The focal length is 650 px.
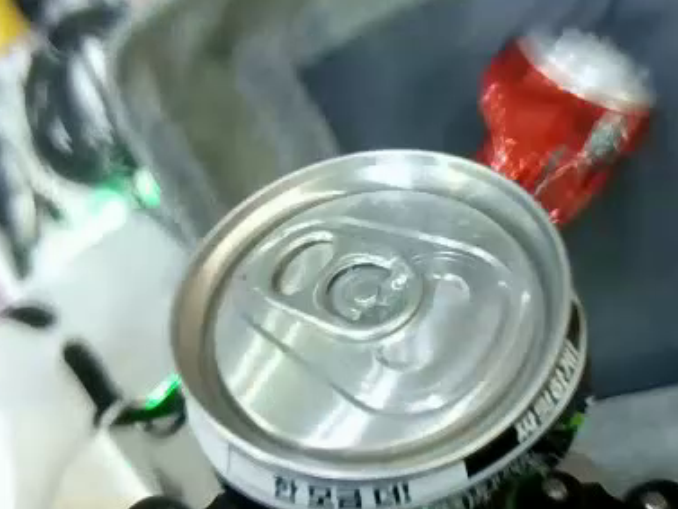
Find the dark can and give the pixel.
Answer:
[376, 328]

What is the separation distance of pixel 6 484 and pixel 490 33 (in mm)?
384

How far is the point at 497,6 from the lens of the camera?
232 millimetres

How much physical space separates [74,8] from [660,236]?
41.6 cm

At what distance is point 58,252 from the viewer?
47.8cm

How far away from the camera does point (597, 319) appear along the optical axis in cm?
27.9

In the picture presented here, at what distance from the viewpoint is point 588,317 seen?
28.1cm

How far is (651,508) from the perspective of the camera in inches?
3.60

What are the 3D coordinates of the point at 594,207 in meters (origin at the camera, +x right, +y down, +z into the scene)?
(0.106, -0.019, 0.256)

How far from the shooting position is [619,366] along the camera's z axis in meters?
0.28

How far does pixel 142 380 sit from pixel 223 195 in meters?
0.28

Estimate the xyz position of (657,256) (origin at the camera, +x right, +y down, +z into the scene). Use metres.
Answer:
(0.135, 0.001, 0.255)

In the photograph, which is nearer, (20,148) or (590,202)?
(590,202)

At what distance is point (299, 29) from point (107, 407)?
1.068 ft

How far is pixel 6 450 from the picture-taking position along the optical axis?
1.223ft

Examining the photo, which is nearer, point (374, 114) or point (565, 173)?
point (565, 173)

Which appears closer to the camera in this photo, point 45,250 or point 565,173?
point 565,173

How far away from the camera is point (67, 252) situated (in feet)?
1.57
